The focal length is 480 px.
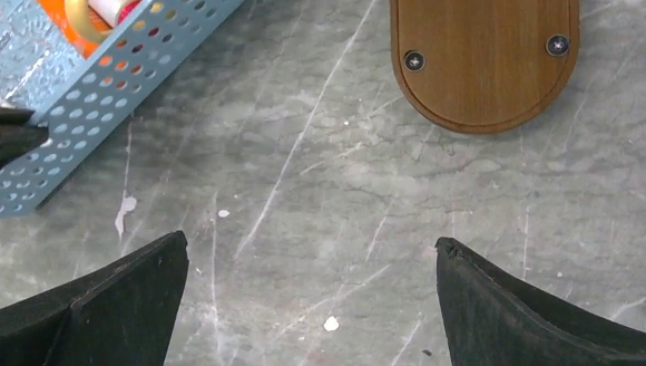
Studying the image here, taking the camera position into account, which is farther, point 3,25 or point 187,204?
point 3,25

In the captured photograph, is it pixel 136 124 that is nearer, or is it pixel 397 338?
pixel 397 338

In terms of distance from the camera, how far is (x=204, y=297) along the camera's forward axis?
0.348 m

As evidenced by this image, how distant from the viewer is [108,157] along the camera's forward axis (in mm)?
370

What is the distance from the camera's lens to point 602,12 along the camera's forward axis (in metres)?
0.275

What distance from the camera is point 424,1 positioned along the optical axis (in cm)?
27.7

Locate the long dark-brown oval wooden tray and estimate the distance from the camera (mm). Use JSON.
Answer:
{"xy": [482, 8], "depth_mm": 268}

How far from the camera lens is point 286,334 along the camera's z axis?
0.331 m

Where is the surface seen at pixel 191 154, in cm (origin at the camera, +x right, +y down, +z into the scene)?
(-9.5, -2.1, 35.0)

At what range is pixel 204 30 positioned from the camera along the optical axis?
12.86 inches

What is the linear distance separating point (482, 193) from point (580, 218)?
0.057 meters

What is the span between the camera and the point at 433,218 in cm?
30.3

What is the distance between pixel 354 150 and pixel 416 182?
0.045 meters

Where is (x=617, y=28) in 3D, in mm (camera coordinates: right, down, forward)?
(169, -88, 273)

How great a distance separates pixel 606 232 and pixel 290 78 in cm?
21.7

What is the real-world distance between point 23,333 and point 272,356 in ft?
0.913

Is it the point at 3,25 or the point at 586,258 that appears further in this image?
the point at 3,25

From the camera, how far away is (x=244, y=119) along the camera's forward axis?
1.110 ft
